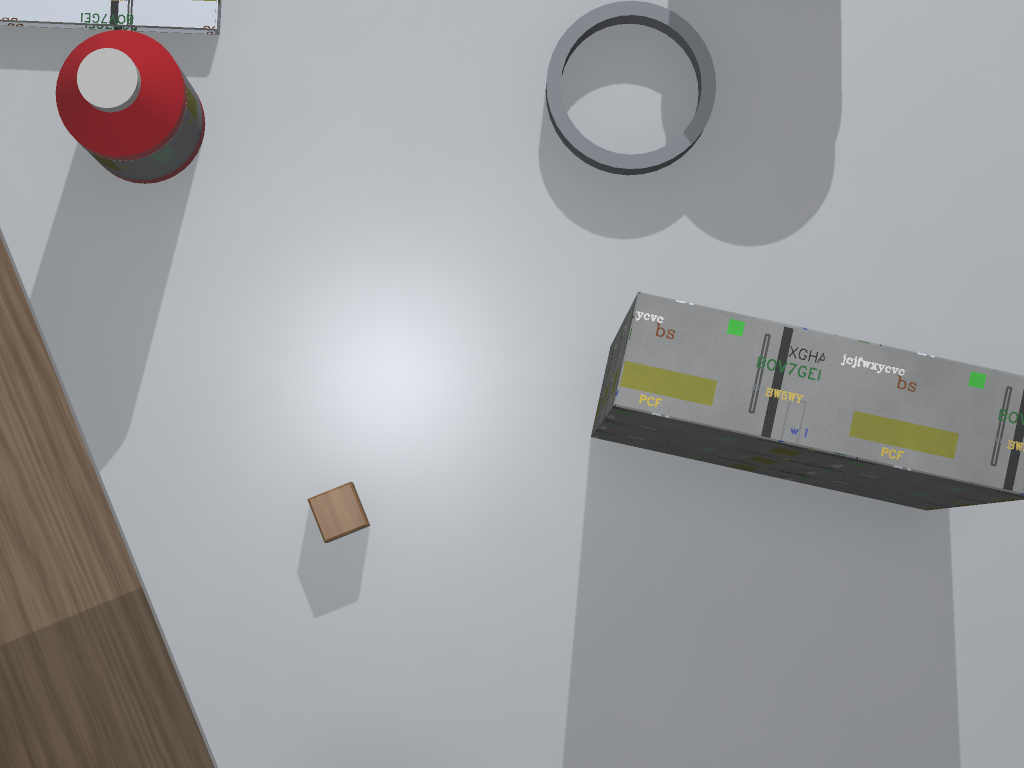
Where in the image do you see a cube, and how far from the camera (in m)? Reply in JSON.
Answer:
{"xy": [338, 512], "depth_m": 1.444}

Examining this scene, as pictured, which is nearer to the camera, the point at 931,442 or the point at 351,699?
the point at 931,442

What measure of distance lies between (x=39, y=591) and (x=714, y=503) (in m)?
1.057

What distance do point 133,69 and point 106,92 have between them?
18mm

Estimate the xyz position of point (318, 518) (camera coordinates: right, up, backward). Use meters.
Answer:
(-0.103, -0.072, -1.444)

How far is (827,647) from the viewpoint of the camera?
1.465m

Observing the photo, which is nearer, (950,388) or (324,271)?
(950,388)

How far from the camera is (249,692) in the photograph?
1.463 m

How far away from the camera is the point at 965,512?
4.824ft

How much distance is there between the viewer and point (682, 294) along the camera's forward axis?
1477 mm

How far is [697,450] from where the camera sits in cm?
137.2

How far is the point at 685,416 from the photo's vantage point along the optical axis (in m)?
1.166

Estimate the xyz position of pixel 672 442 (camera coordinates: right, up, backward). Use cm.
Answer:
(8.0, -2.9, -135.0)

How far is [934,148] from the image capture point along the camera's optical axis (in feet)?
4.865

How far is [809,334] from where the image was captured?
1169mm

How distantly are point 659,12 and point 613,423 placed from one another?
0.277 m

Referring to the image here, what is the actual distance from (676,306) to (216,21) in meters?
0.413
